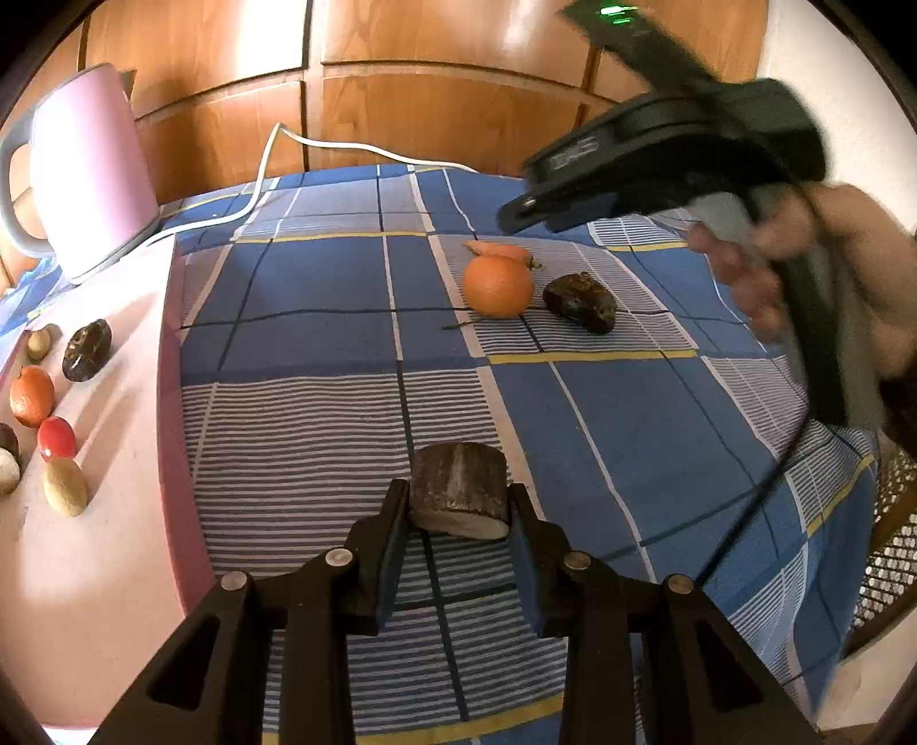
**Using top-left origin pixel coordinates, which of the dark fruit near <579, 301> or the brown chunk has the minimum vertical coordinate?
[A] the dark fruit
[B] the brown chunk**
A

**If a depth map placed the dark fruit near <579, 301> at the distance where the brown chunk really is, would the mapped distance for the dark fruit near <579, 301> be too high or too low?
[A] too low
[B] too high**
A

